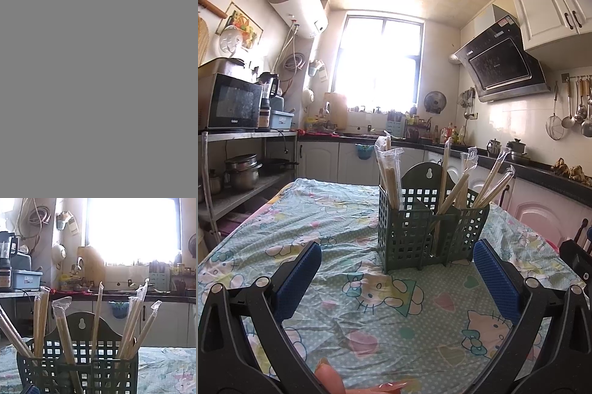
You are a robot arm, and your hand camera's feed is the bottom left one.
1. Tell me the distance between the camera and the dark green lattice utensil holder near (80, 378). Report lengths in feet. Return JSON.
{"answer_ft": 0.9}
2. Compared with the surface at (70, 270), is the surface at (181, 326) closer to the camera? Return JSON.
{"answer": true}
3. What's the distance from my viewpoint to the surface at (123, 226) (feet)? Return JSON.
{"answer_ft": 8.1}
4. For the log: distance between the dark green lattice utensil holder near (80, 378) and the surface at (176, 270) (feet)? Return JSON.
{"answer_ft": 6.7}
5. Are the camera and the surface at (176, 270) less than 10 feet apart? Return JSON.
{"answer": true}
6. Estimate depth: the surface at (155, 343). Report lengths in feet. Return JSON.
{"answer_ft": 5.7}
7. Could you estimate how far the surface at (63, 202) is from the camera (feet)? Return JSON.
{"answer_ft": 8.0}
